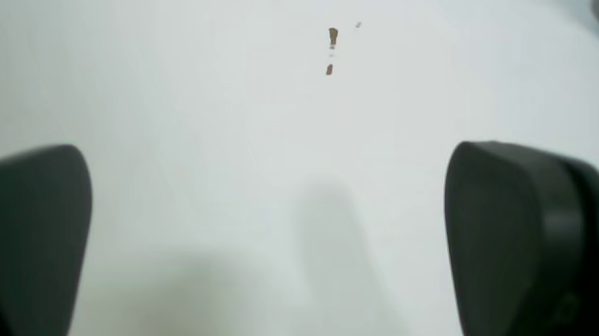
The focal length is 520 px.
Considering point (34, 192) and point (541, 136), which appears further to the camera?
point (541, 136)

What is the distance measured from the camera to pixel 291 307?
0.612 feet

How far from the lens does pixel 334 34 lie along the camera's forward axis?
0.226m

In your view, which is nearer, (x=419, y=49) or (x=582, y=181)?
(x=582, y=181)

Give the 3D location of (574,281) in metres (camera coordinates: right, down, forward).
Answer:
(0.037, 0.015, 0.070)

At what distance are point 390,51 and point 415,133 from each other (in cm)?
3.9

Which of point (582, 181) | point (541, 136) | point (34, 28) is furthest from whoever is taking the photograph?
point (34, 28)

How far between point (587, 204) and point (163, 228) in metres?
0.173

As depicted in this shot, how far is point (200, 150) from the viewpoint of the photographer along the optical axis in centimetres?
22.3

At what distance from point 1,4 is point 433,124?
249 millimetres

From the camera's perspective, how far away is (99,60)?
25.8cm

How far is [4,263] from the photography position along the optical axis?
0.242 feet

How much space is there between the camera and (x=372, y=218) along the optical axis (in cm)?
19.2

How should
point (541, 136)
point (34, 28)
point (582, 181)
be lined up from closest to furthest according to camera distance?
point (582, 181) < point (541, 136) < point (34, 28)

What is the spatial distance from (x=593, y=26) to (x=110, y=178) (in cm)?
20.3

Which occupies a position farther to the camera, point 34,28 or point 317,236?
point 34,28

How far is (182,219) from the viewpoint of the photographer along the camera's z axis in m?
0.212

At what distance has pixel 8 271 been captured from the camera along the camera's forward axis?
0.243ft

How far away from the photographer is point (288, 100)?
8.69 inches

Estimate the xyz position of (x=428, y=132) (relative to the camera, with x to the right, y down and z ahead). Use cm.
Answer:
(4.8, -1.3, 19.9)

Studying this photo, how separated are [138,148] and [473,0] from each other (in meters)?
0.154

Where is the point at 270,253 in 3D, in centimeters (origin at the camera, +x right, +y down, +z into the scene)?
(-1.1, 3.3, 19.6)

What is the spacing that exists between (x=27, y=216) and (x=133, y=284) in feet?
0.440
